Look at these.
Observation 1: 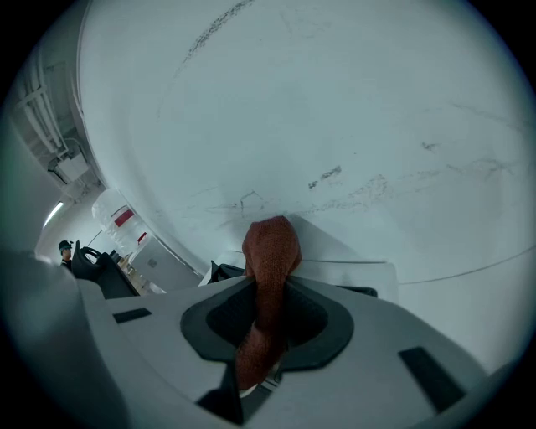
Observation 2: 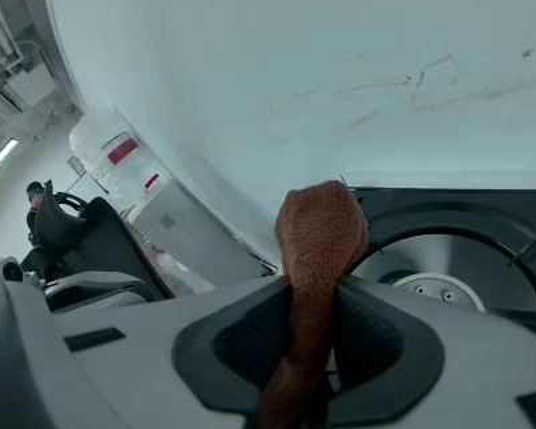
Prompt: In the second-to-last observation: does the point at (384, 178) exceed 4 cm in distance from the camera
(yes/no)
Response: Yes.

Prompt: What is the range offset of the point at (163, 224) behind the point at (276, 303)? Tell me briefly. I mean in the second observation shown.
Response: My estimate is 91.2 cm.

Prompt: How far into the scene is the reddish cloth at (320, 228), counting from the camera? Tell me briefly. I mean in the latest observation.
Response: Somewhere near 10.0 cm.

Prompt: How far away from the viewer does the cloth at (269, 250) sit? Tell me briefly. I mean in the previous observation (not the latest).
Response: Depth: 10.0 cm.

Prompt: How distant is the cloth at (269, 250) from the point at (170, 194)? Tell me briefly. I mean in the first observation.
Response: 21.2 cm or so.

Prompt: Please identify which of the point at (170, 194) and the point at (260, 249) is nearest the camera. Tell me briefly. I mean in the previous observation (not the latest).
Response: The point at (260, 249) sits closer.

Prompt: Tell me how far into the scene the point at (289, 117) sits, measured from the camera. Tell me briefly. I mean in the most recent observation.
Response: Roughly 21.7 cm from the viewpoint.

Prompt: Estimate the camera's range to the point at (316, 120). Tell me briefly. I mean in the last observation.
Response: 19.5 cm or so.

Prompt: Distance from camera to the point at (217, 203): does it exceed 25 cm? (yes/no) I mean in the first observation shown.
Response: No.

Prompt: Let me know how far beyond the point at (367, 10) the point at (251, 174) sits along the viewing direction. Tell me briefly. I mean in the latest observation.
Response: 31.9 cm.

